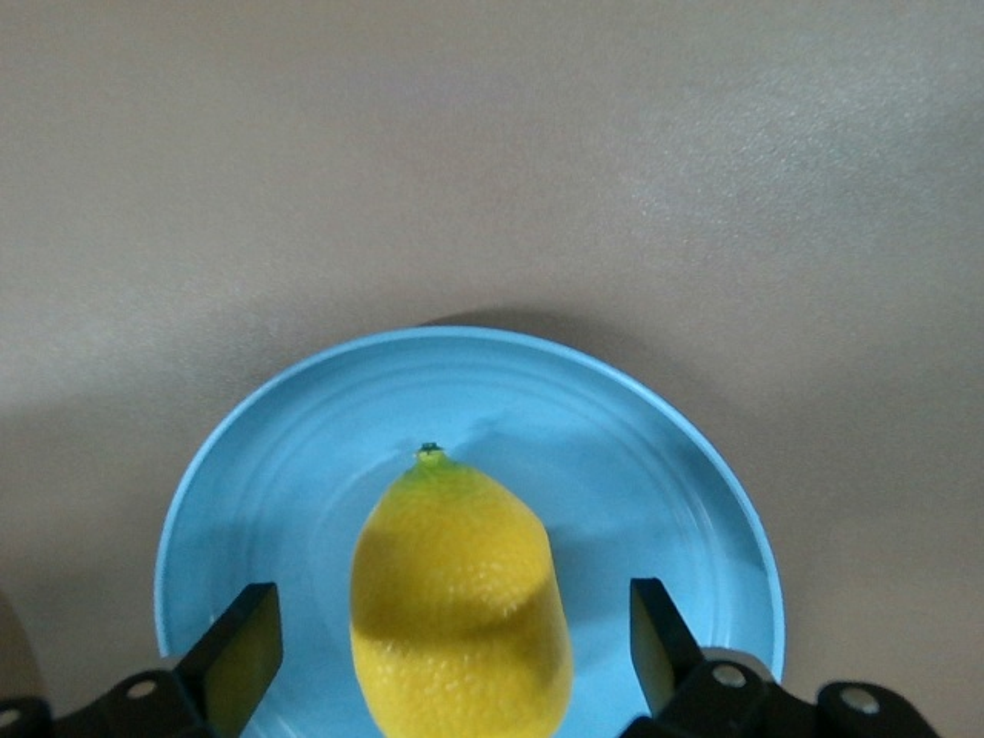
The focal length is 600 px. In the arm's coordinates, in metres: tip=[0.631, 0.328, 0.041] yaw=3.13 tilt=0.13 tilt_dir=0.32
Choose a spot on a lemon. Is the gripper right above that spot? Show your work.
Lemon: at (458, 626)
Where the gripper would land: (456, 588)
Gap right in the image: about 0.005 m
Gap up in the image: about 0.002 m
Image right, in the arm's axes = (cos(yaw), sin(yaw)) = (cos(3.13), sin(3.13)) = (-1.000, 0.012)
Image up, in the arm's axes = (-sin(yaw), cos(yaw)) = (-0.012, -1.000)
Move = gap right * image right + gap up * image up = 0.005 * (-1.000, 0.012) + 0.002 * (-0.012, -1.000) = (-0.005, -0.002) m
Target = tip + move = (0.631, 0.328) + (-0.005, -0.002) = (0.626, 0.326) m
Length of the move = sqrt((-0.005)^2 + (-0.002)^2) = 0.005 m
Lined up (within 0.02 m)? 0.005 < 0.02, so yes
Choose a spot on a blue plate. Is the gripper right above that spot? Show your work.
Blue plate: at (634, 495)
Where the gripper would land: (456, 588)
Gap right in the image: about 0.052 m
Gap up in the image: about 0.016 m
Image right, in the arm's axes = (cos(yaw), sin(yaw)) = (cos(3.13), sin(3.13)) = (-1.000, 0.012)
Image up, in the arm's axes = (-sin(yaw), cos(yaw)) = (-0.012, -1.000)
Move = gap right * image right + gap up * image up = 0.052 * (-1.000, 0.012) + 0.016 * (-0.012, -1.000) = (-0.052, -0.015) m
Target = tip + move = (0.631, 0.328) + (-0.052, -0.015) = (0.579, 0.313) m
Length of the move = sqrt((-0.052)^2 + (-0.015)^2) = 0.054 m
Lined up (within 0.02 m)? 0.054 >= 0.02, so no
